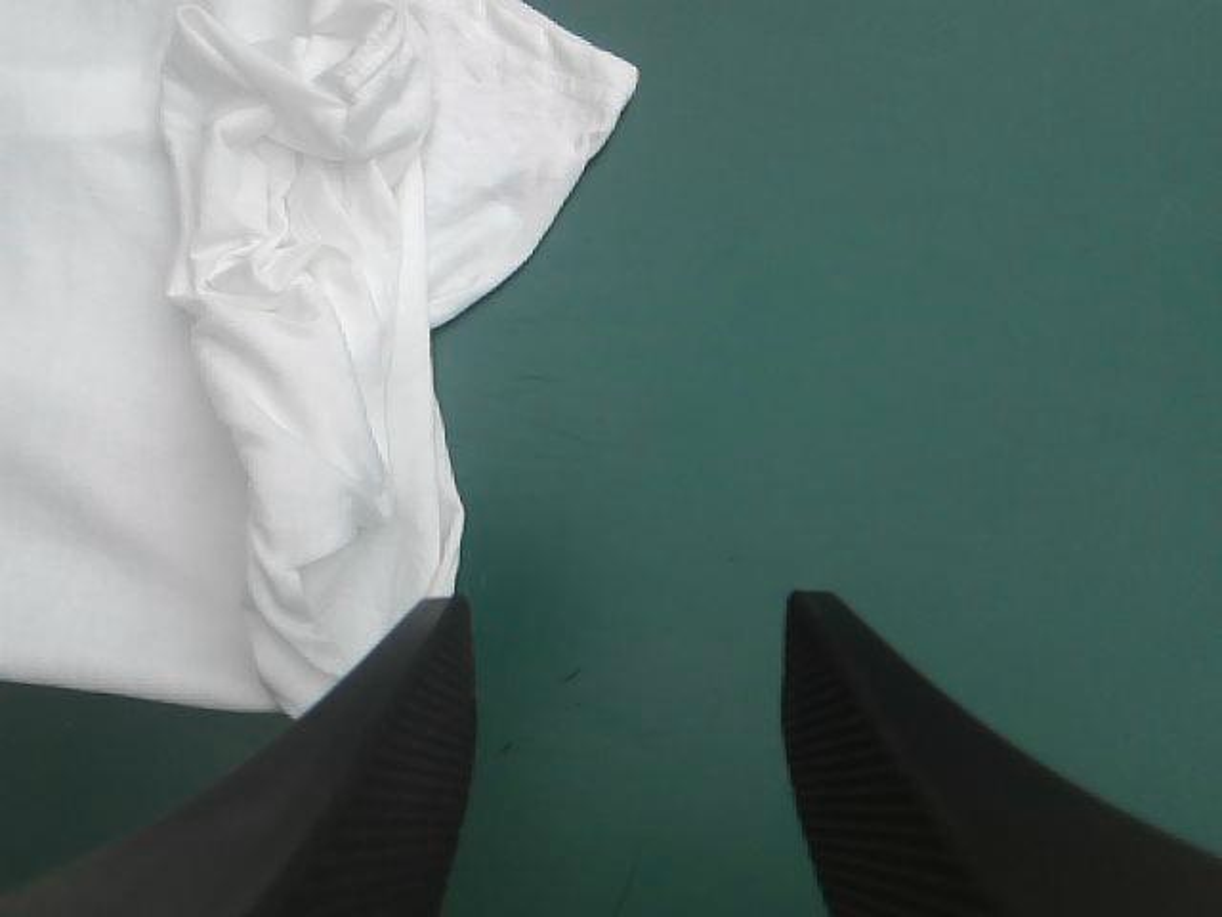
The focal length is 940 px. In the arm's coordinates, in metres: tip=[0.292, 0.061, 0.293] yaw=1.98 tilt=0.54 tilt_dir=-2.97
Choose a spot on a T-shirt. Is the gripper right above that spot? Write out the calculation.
T-shirt: at (115, 440)
Going straight down, the gripper lands at: (527, 598)
Error right in the image ≈ -0.135 m
Error up in the image ≈ 0.050 m
Image right, in the arm's axes = (cos(yaw), sin(yaw)) = (cos(1.98), sin(1.98)) = (-0.398, 0.917)
Image up, in the arm's axes = (-sin(yaw), cos(yaw)) = (-0.917, -0.398)
Move = error right × image right + error up × image up = -0.135 × (-0.398, 0.917) + 0.050 × (-0.917, -0.398) = (0.008, -0.144) m
Goal = tip + move = (0.292, 0.061) + (0.008, -0.144) = (0.300, -0.083) m
Length of the move = √(0.008² + (-0.144)²) = 0.144 m
Lined up (within 0.02 m)? 0.144 ≥ 0.02, so no
